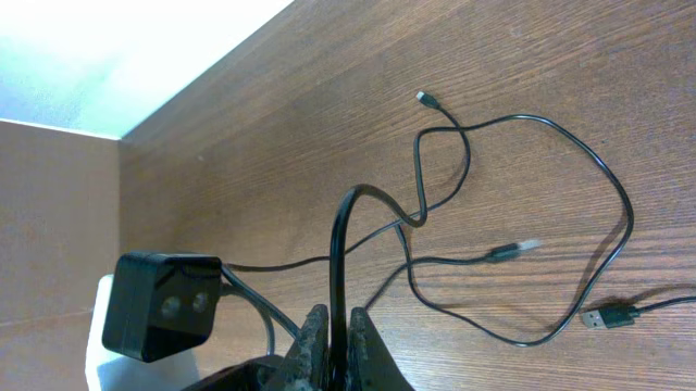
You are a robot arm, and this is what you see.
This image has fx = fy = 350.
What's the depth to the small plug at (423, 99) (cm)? Looking through the camera, the small plug at (423, 99) is about 36.8 cm away.
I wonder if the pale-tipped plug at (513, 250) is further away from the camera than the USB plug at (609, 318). yes
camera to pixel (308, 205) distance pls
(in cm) The distance between the camera and pixel (308, 205) comes out to 46.0 cm.
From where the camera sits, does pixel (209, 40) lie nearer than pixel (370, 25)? no
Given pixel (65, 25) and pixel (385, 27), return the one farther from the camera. Of pixel (65, 25) and pixel (385, 27), the camera is farther from pixel (65, 25).
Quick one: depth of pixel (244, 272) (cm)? The distance between the lens and pixel (244, 272) is 53.3 cm.
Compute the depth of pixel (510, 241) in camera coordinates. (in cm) Along the camera's viewing axis, pixel (510, 241) is 30.7 cm out.
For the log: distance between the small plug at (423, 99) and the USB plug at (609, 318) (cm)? A straight line from the small plug at (423, 99) to the USB plug at (609, 318) would be 24.8 cm long.
